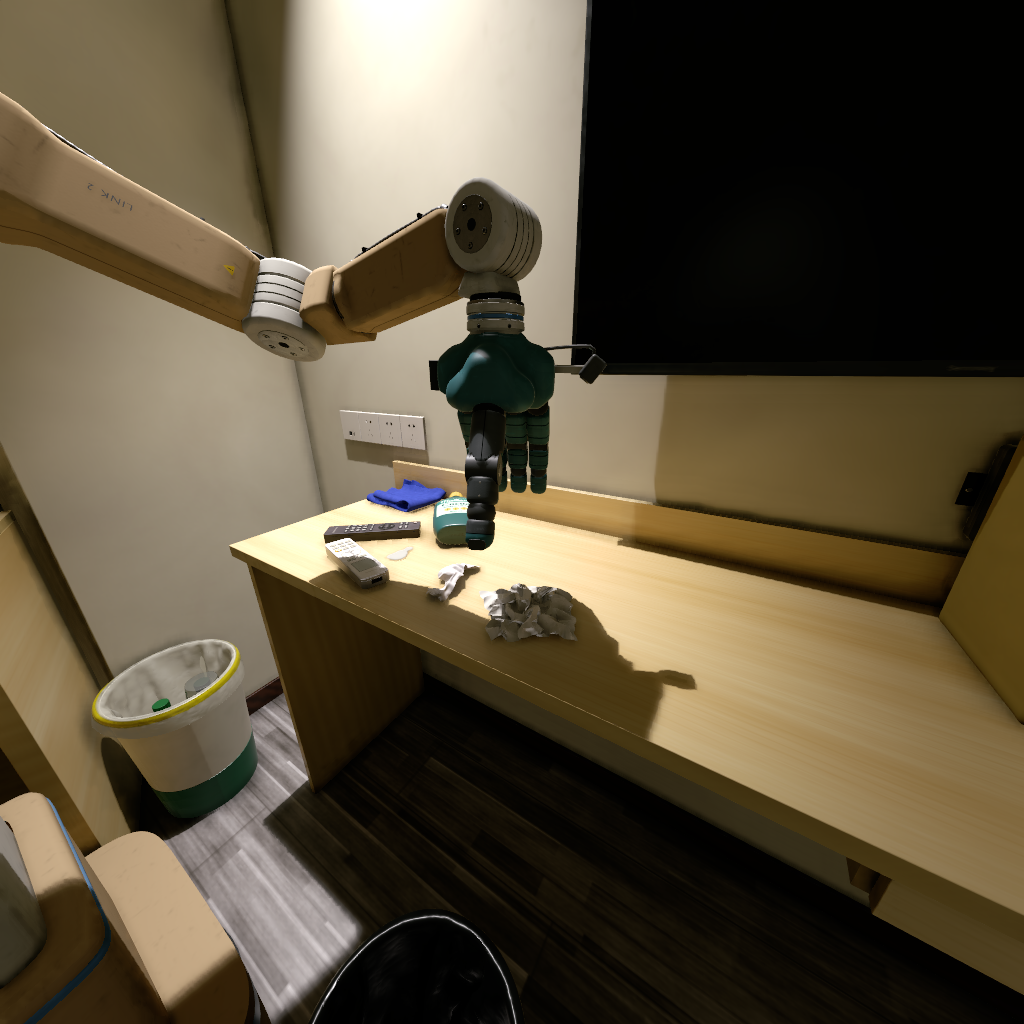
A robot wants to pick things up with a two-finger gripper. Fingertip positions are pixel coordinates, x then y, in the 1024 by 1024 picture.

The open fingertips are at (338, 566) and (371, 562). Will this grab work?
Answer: No

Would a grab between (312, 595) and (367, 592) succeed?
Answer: No

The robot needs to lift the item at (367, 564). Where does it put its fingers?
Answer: [[324, 566], [375, 554]]

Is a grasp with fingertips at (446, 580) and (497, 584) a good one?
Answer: No

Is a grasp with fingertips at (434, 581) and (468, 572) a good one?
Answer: Yes

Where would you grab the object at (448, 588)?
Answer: [[428, 598], [465, 572]]

